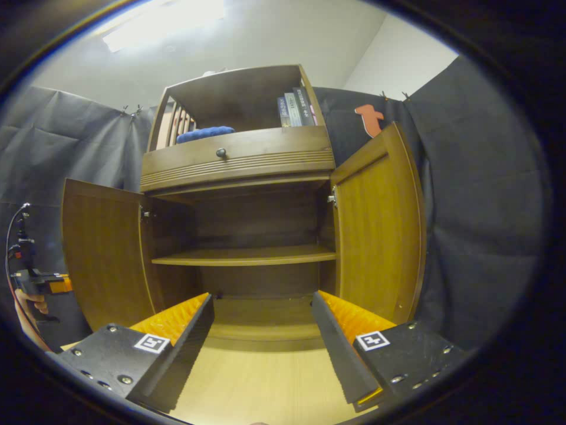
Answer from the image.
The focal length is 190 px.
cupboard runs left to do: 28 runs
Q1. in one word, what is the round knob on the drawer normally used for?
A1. pulling

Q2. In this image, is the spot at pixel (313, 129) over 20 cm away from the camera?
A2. Yes.

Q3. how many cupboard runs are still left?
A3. 28 runs

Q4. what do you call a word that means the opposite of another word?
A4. a word with the opposite meaning is called an antonym.

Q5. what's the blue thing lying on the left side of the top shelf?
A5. it's a rolled or folded blue item that looks like fabric.

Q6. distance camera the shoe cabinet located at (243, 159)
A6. Roughly 45.7 cm.

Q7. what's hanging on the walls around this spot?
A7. dark black sheets of cloth or plastic are hung over the walls.

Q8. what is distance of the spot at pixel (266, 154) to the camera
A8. Roughly 45.9 cm.

